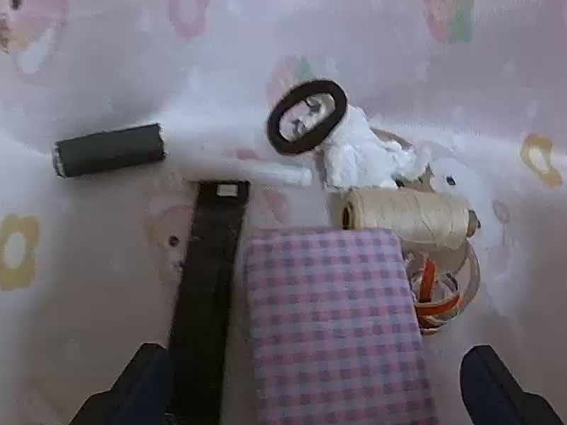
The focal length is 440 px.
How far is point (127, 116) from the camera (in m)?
0.174
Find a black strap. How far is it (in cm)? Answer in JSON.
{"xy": [207, 306], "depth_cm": 14.8}
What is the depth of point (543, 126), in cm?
20.8
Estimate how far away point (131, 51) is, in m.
0.156
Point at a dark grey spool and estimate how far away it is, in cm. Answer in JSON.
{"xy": [109, 150], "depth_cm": 16.8}
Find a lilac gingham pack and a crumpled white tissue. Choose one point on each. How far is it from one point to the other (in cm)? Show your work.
Lilac gingham pack: at (337, 358), depth ~ 11.9 cm
Crumpled white tissue: at (362, 157), depth ~ 17.6 cm
Difference across the image ~ 6.8 cm
Depth difference = 17.6 - 11.9 = 5.7 cm
Straight-line distance = sqrt(difference across the image**2 + depth difference**2) = sqrt(6.8**2 + 5.7**2) = 8.9 cm
